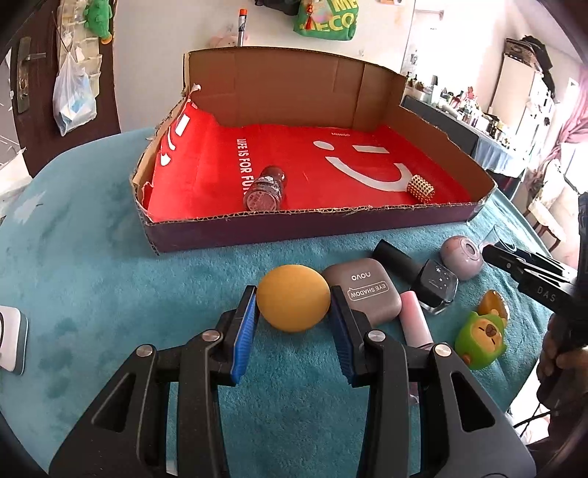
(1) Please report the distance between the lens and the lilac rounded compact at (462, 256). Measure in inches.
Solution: ~6.3 inches
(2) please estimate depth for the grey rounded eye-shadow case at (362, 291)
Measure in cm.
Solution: ~13.3 centimeters
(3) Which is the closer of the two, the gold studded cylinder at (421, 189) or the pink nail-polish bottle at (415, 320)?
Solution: The pink nail-polish bottle
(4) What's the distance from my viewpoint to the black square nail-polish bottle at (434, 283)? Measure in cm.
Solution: ~14.1 centimeters
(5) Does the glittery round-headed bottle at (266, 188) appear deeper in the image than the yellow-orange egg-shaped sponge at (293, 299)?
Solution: Yes
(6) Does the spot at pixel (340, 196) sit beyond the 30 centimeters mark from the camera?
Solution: No
